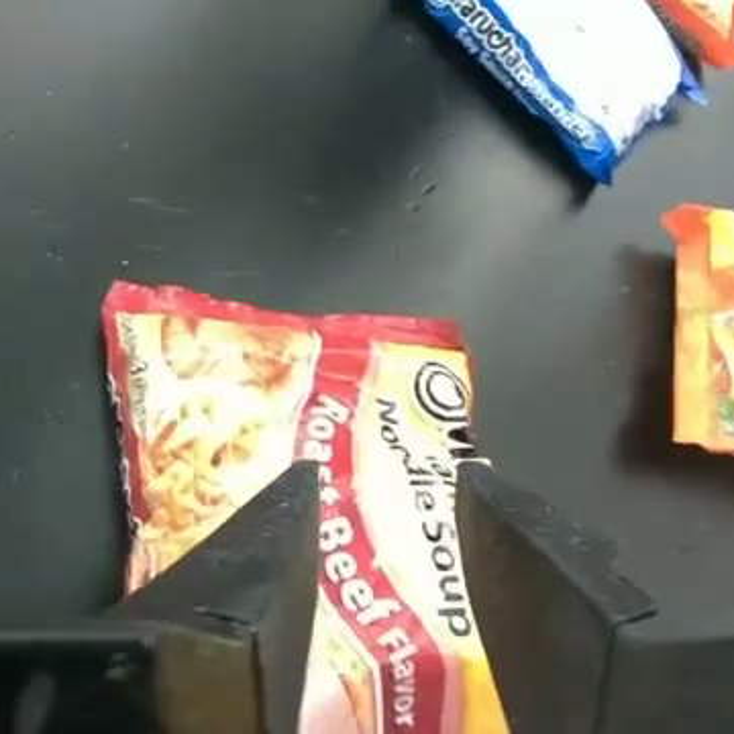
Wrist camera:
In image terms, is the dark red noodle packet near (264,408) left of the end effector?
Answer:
yes
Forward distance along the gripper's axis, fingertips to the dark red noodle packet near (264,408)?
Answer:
5.6cm
